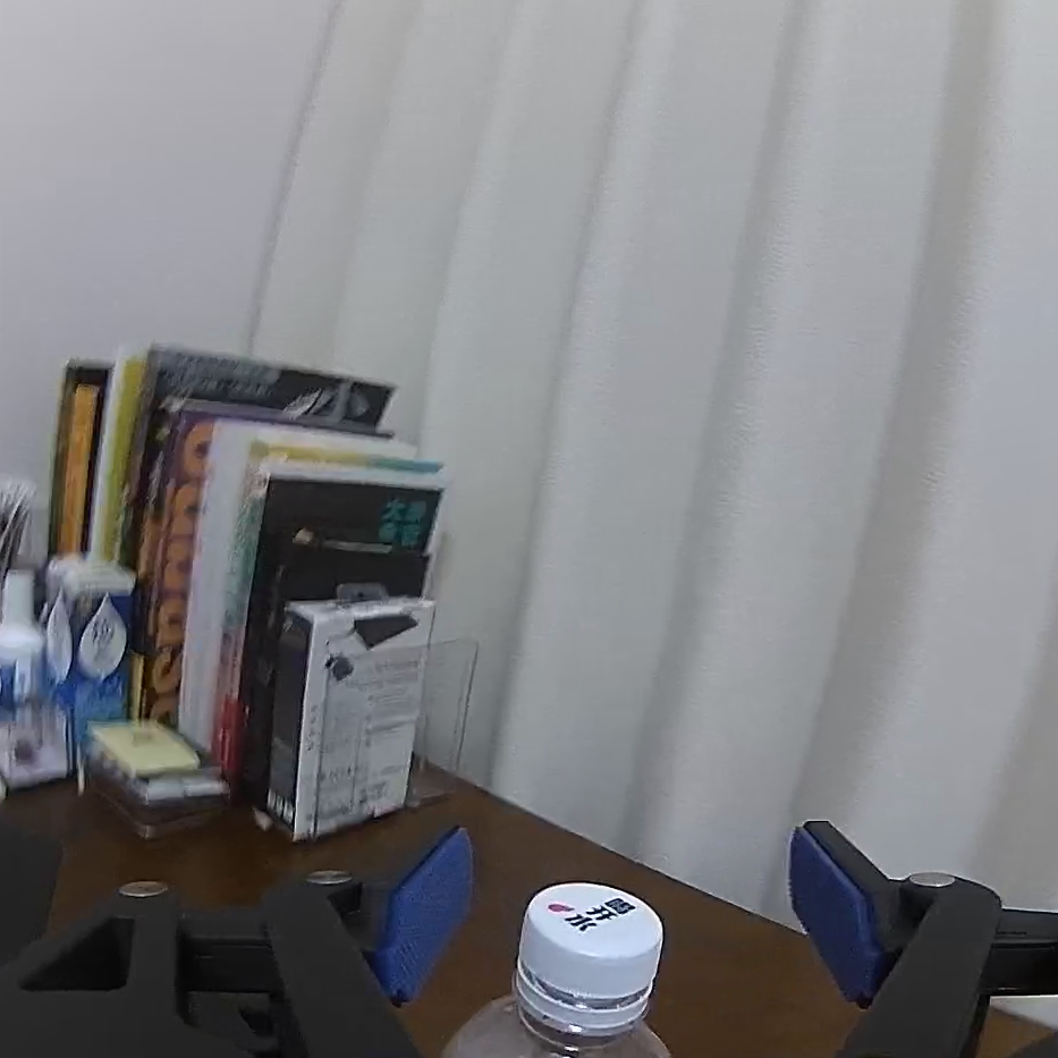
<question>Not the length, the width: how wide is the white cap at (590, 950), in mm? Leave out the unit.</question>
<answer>29</answer>
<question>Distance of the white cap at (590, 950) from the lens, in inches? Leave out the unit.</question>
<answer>6.5</answer>
